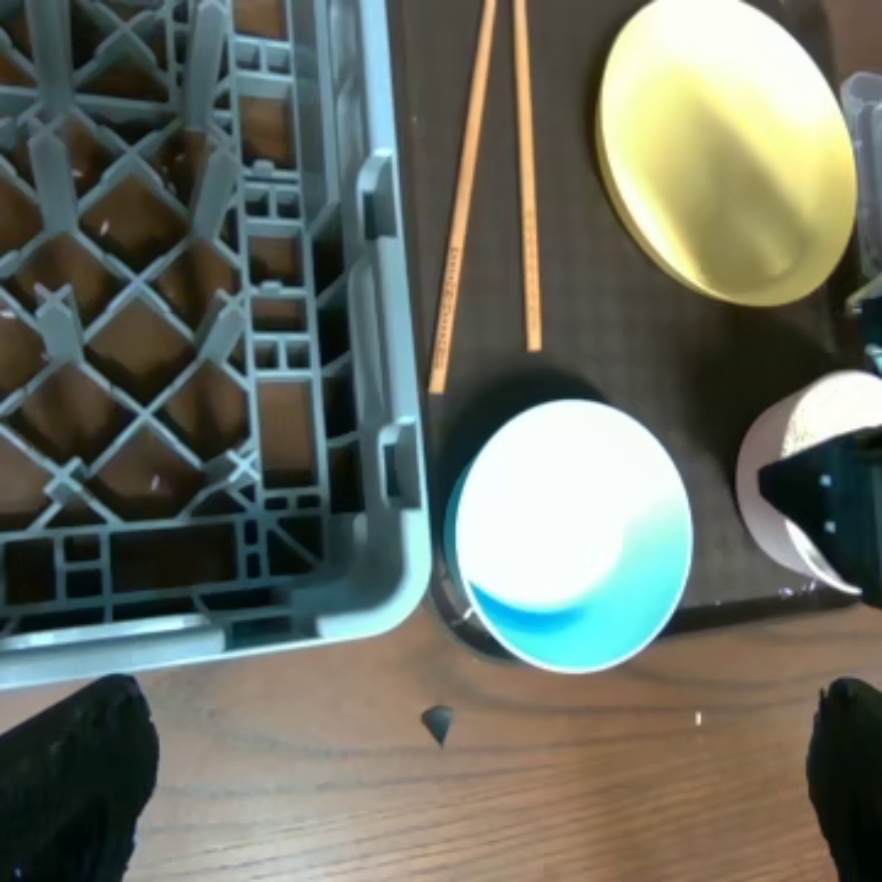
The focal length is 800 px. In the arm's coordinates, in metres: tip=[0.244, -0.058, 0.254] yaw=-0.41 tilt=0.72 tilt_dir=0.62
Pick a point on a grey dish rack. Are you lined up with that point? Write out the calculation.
Grey dish rack: at (207, 535)
Where the gripper would land if lowered straight down: (236, 617)
Gap right in the image ~ -0.004 m
Gap up in the image ~ 0.029 m
Image right, in the arm's axes = (cos(yaw), sin(yaw)) = (cos(-0.41), sin(-0.41)) = (0.917, -0.399)
Image up, in the arm's axes = (-sin(yaw), cos(yaw)) = (0.399, 0.917)
Move = gap right * image right + gap up * image up = -0.004 * (0.917, -0.399) + 0.029 * (0.399, 0.917) = (0.008, 0.028) m
Goal = tip + move = (0.244, -0.058) + (0.008, 0.028) = (0.252, -0.030) m
Distance to move = sqrt(0.008**2 + 0.028**2) = 0.029 m
Lined up (within 0.02 m)? 0.029 >= 0.02, so no
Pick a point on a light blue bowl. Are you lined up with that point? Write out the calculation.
Light blue bowl: at (567, 518)
Where the gripper would land if lowered straight down: (236, 617)
Gap right in the image ~ 0.168 m
Gap up in the image ~ 0.040 m
Image right, in the arm's axes = (cos(yaw), sin(yaw)) = (cos(-0.41), sin(-0.41)) = (0.917, -0.399)
Image up, in the arm's axes = (-sin(yaw), cos(yaw)) = (0.399, 0.917)
Move = gap right * image right + gap up * image up = 0.168 * (0.917, -0.399) + 0.040 * (0.399, 0.917) = (0.170, -0.030) m
Goal = tip + move = (0.244, -0.058) + (0.170, -0.030) = (0.414, -0.088) m
Distance to move = sqrt(0.170**2 + (-0.030)**2) = 0.173 m
Lined up (within 0.02 m)? 0.173 >= 0.02, so no
